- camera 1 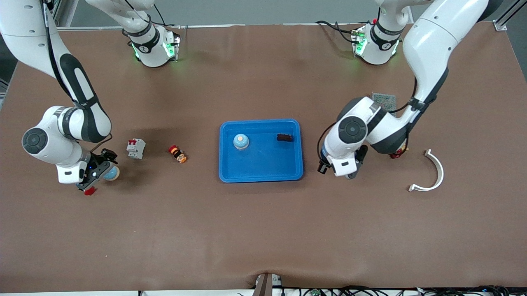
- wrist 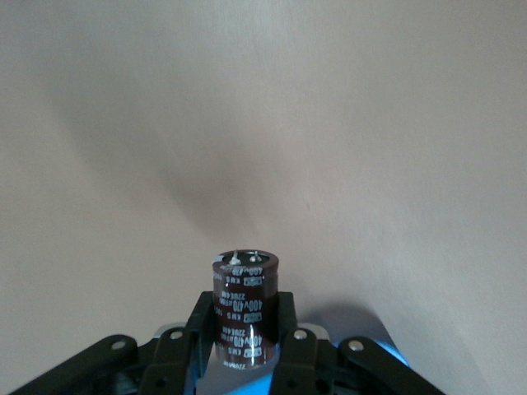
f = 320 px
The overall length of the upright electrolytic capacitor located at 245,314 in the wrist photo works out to 5.0 centimetres.
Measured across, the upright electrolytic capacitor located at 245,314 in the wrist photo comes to 2.7 centimetres.
